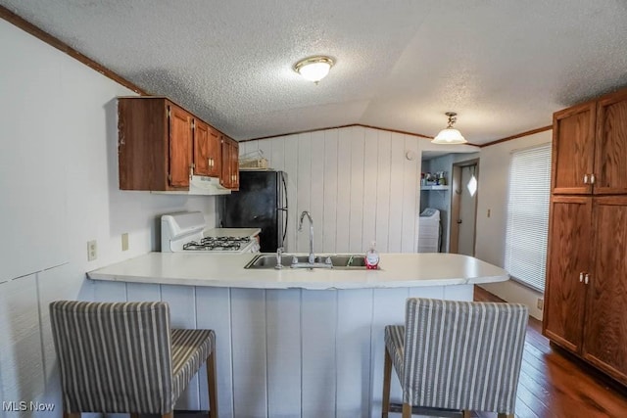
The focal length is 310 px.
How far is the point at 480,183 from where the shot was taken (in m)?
4.53

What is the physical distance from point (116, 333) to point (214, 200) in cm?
304

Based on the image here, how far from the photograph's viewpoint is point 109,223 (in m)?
1.90

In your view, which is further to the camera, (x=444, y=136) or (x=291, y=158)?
(x=291, y=158)

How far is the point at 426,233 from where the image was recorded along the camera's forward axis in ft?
16.9

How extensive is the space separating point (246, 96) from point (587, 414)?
3.27 metres

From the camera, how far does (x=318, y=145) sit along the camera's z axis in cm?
439

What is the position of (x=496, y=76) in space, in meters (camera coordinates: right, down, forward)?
(1.36, -0.98, 2.27)

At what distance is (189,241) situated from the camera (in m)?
2.70

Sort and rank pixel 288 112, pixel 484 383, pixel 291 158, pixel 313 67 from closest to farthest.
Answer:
pixel 484 383
pixel 313 67
pixel 288 112
pixel 291 158

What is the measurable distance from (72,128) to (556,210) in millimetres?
3571

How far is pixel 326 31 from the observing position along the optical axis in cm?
166

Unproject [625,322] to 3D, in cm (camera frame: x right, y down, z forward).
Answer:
(210, 77, 206)

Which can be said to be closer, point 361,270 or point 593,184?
point 361,270

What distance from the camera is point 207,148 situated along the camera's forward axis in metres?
2.69

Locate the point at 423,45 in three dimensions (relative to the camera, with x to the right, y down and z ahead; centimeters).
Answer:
(69, -102, 191)

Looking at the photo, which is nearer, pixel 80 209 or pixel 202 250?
pixel 80 209

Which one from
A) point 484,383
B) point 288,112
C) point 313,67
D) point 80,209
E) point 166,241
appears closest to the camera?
point 484,383

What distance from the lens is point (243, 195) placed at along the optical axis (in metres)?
3.83

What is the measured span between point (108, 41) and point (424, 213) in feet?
17.0

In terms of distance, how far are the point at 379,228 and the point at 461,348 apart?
10.8ft

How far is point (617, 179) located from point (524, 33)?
130cm

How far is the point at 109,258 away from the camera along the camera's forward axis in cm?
190
